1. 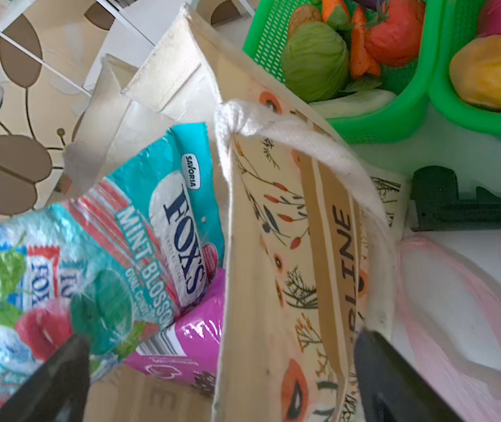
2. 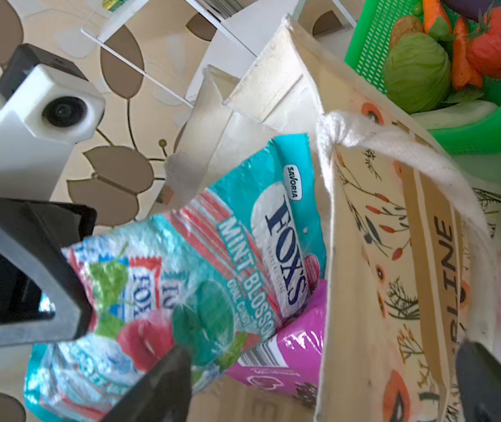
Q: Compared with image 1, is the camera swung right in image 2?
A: no
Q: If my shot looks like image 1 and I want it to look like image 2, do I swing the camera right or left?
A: left
